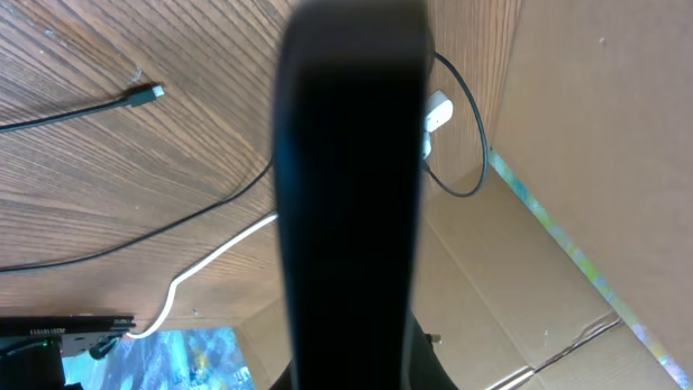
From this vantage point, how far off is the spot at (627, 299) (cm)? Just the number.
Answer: 72.3
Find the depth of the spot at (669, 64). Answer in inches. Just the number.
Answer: 13.3
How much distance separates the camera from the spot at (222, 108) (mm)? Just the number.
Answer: 352
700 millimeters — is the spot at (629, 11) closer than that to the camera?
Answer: Yep
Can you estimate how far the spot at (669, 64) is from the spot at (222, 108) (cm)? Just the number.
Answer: 42.4
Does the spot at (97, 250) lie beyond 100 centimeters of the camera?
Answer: Nope
